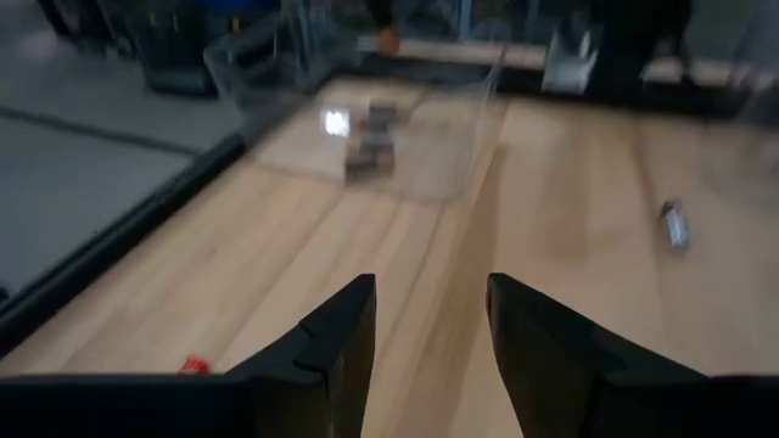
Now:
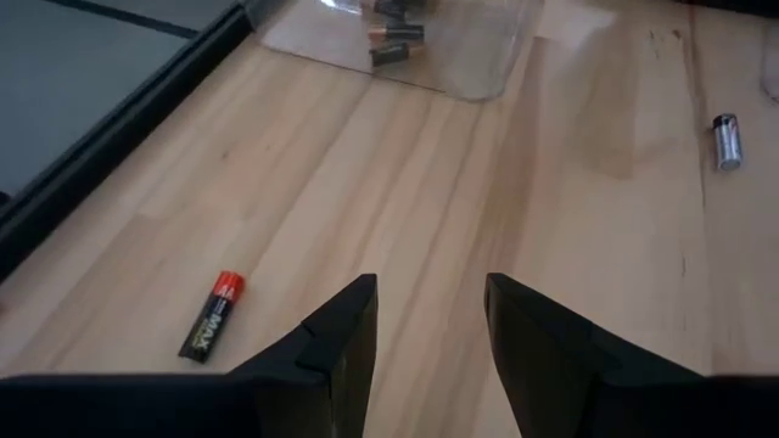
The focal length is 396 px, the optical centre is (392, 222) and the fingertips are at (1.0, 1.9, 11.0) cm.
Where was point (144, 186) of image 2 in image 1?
[132, 283]
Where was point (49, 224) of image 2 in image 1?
[37, 322]
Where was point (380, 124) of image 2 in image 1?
[353, 222]
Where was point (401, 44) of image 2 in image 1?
[372, 156]
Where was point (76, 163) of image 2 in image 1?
[71, 266]
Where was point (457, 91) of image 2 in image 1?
[422, 192]
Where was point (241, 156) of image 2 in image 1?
[226, 252]
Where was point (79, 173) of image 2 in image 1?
[73, 273]
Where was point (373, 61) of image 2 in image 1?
[346, 171]
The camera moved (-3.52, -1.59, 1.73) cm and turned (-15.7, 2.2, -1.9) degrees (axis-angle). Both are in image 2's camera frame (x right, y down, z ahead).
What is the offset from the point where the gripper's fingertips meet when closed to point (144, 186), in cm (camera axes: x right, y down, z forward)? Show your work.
Match in image 1: (132, 283)
Lens distortion: small
With the camera's turn undone = (132, 283) rotated by (15.7, -2.2, 1.9) degrees = (110, 165)
Parallax in x = 110 − 144 = -34 px
Pixels from centre = 110 − 392 = -282 px
Depth = (focal length × move right − pixels from centre × move ahead) / parallax = (396 × (-3.52) − (-282) × 1.73) / (-34) = (-1393.92 − (-487.86)) / (-34) = -906.06 / (-34) = 26.6 cm
Right of the camera ≈ -16.9 cm
Down from the camera ≈ -2.4 cm
From the fingertips = (right, down, depth) − fingertips = (-16.9, -2.4, 26.6) − (1.0, 1.9, 11.0) = (-17.9, -4.3, 15.6) cm
If I closed now, would that point be between the fingertips? no
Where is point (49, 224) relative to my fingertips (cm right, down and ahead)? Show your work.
Match in image 1: (37, 322)
Lens distortion: small
With the camera's turn undone = (37, 322) rotated by (15.7, -2.2, 1.9) degrees = (17, 201)
Parallax in x = 17 − 49 = -32 px
Pixels from centre = 17 − 392 = -375 px
Depth = (focal length × move right − pixels from centre × move ahead) / parallax = (396 × (-3.52) − (-375) × 1.73) / (-32) = (-1393.92 − (-648.75)) / (-32) = -745.17 / (-32) = 23.3 cm
Right of the camera ≈ -20.5 cm
Down from the camera ≈ 0.1 cm
From the fingertips = (right, down, depth) − fingertips = (-20.5, 0.1, 23.3) − (1.0, 1.9, 11.0) = (-21.5, -1.8, 12.3) cm
If I closed now, would that point be between the fingertips? no
